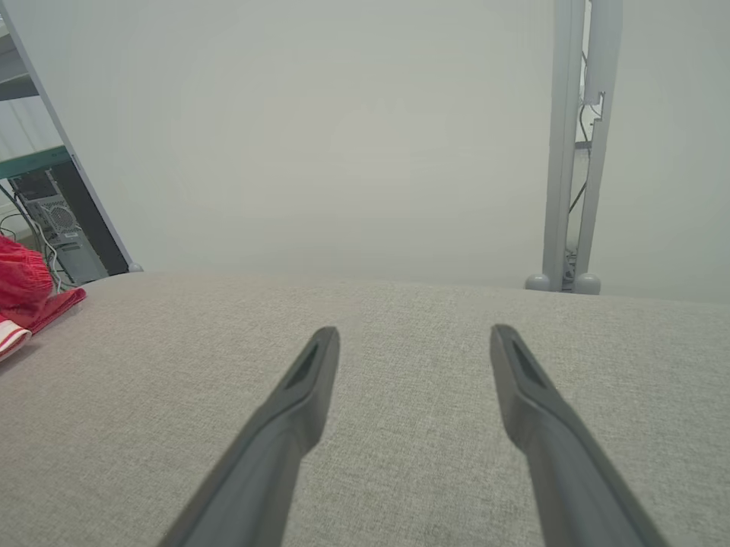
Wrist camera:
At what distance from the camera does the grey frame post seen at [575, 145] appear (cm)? 50.3 centimeters
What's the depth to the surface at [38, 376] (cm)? 33.8 centimeters
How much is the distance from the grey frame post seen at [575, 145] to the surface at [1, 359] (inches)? 27.3 inches
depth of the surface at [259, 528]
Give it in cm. 5.8 centimeters
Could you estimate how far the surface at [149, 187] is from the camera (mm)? 876 millimeters
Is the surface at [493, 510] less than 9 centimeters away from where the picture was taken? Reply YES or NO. NO
